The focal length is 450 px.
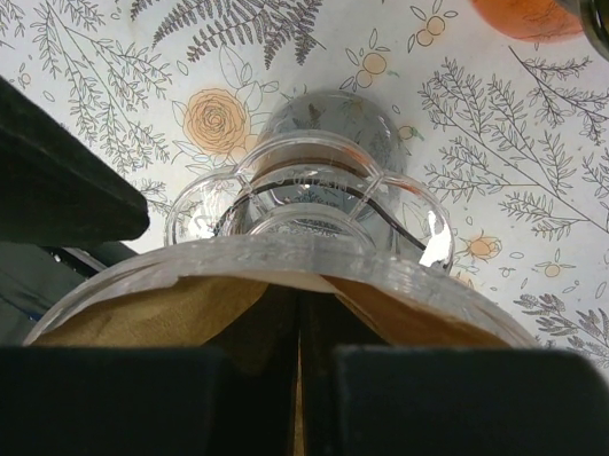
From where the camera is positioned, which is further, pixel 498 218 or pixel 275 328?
pixel 498 218

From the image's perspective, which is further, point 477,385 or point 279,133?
point 279,133

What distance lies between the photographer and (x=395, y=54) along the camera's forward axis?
0.794 ft

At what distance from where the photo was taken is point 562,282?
28.9 cm

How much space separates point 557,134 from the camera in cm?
25.1

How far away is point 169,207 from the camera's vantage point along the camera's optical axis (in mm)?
297

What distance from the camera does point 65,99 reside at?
0.896 ft

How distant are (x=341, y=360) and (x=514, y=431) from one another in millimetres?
13

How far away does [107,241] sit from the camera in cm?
8.2

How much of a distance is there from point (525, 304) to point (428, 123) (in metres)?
0.141

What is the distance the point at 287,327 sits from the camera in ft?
0.302

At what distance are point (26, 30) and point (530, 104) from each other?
0.293m

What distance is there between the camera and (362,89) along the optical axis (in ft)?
0.826

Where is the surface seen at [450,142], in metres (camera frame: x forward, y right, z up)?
(0.259, 0.085, 0.050)

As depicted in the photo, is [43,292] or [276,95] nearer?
[276,95]

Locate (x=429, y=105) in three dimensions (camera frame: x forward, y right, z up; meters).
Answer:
(0.252, 0.071, 0.069)

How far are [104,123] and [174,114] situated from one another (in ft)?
0.154

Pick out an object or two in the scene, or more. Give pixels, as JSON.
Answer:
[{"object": "coffee filter", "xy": [161, 319]}, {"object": "glass carafe", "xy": [315, 124]}, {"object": "clear dripper", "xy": [310, 256]}]
